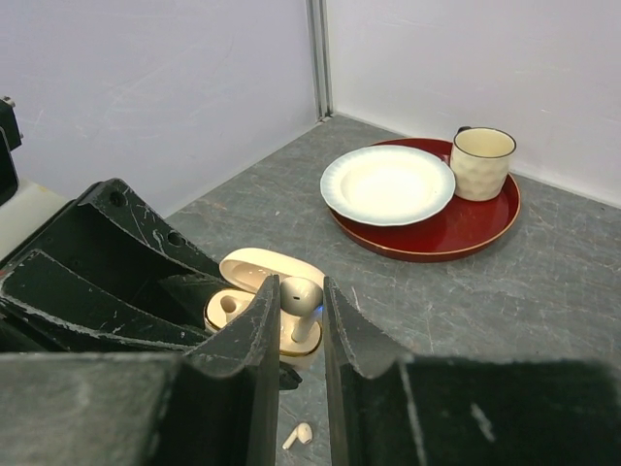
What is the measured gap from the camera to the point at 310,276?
16.4 cm

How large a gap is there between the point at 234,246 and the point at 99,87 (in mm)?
313

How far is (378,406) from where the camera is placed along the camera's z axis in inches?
1.77

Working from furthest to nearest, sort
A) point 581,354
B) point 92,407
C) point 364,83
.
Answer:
point 364,83, point 581,354, point 92,407

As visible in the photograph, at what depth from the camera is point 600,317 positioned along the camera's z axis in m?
0.438

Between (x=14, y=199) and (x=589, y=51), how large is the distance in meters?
0.672

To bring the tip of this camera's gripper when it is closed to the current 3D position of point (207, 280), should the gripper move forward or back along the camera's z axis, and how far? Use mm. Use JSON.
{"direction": "forward", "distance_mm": 35}

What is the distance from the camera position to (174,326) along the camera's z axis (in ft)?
0.534

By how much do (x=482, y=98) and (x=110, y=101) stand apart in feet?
2.030

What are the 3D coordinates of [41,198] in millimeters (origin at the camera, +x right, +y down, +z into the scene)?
(-127, -17, 178)

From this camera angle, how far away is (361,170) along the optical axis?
651 mm

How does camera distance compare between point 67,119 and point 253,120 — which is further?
point 253,120

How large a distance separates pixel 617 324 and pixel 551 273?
88 mm

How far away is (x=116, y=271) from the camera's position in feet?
0.607

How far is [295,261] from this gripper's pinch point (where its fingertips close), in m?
0.022

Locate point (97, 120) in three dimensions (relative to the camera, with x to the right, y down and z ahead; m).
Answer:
(-0.328, -0.175, 0.584)

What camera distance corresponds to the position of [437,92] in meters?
0.712

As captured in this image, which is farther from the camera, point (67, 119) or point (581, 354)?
point (67, 119)

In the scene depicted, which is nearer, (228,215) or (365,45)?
(228,215)

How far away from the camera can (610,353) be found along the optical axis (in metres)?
0.407

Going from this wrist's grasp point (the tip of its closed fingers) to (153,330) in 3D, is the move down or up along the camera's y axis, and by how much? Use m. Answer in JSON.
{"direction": "down", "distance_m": 0.020}

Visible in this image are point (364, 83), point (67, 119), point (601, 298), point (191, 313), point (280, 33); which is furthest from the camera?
point (364, 83)

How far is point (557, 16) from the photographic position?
0.523 meters

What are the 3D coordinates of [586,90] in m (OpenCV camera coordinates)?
(0.404, -0.208, 0.546)

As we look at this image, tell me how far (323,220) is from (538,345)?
0.335 metres

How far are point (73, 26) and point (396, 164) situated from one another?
518 mm

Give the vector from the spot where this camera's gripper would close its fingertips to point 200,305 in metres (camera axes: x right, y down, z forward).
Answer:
(-0.055, 0.017, 0.051)
